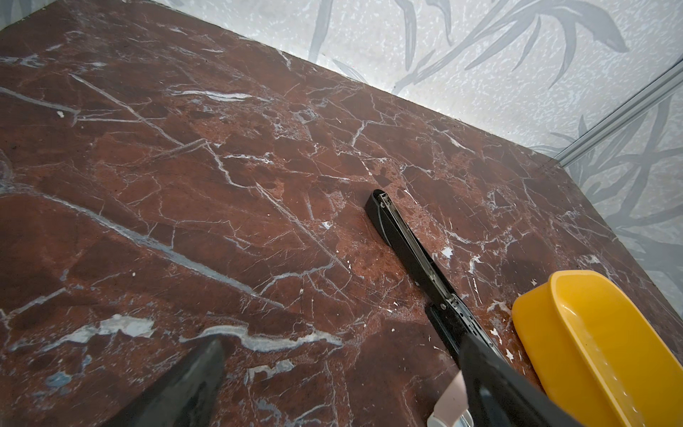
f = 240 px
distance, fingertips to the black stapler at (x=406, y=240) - 19.8 centimetres
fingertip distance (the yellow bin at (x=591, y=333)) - 43.9 centimetres
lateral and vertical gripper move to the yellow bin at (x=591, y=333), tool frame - right by 35.4 centimetres / down by 20.3 centimetres
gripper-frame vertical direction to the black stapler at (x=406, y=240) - down
